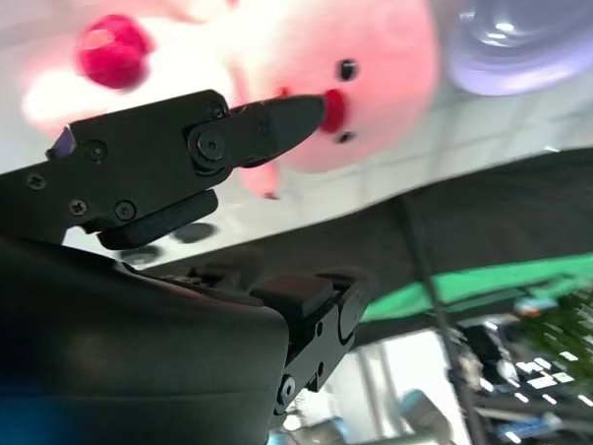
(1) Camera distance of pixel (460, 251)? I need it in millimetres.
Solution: 763 millimetres.
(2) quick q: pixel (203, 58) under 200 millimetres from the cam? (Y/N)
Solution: N.
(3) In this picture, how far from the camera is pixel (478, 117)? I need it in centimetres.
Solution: 41 centimetres.
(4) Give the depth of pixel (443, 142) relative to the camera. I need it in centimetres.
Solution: 44 centimetres.
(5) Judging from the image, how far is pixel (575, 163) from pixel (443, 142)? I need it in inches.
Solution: 23 inches.
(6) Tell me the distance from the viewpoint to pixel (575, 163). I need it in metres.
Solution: 0.83 metres.
